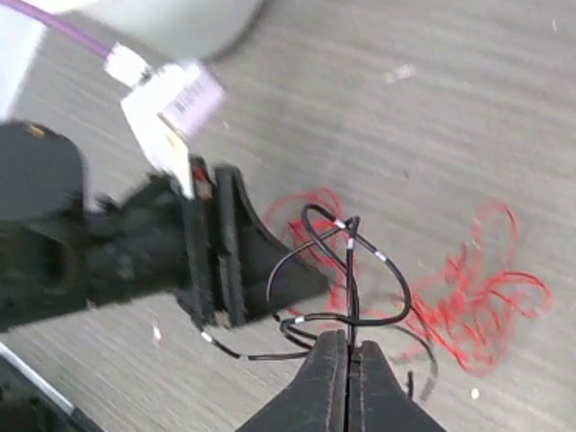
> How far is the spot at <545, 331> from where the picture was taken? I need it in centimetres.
36.3 cm
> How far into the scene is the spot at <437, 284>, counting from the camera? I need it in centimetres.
40.8 cm
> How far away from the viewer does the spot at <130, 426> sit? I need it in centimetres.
52.2 cm
